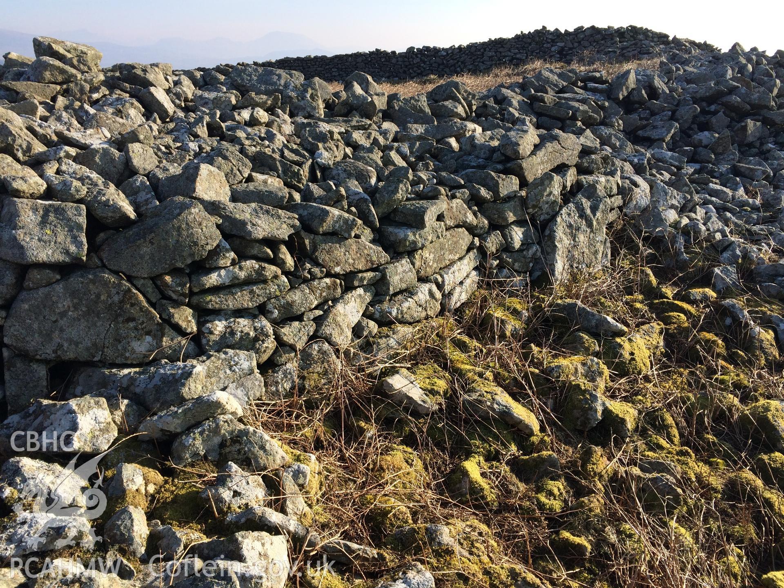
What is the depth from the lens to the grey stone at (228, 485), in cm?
285.4
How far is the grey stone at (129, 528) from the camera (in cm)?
248.6
